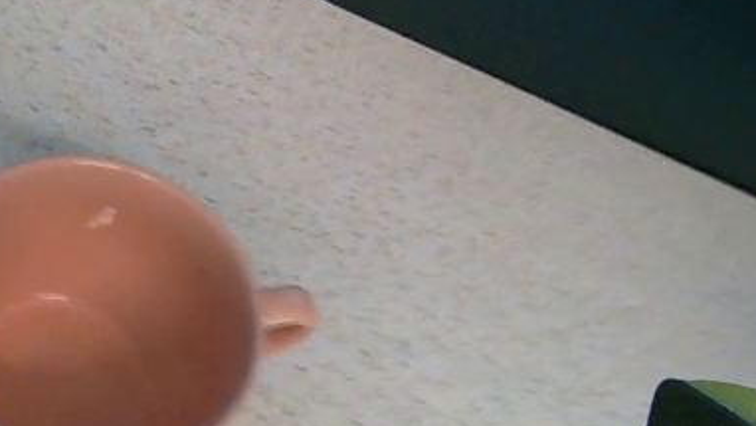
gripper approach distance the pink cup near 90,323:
18 cm.
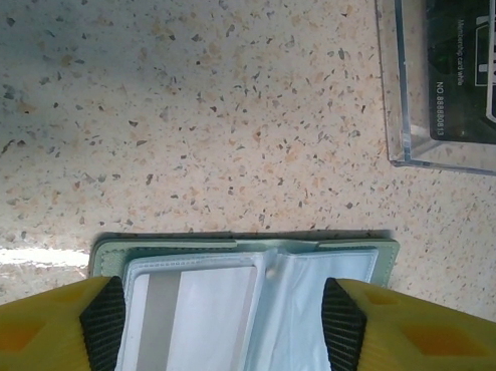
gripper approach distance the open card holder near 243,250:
6 cm.
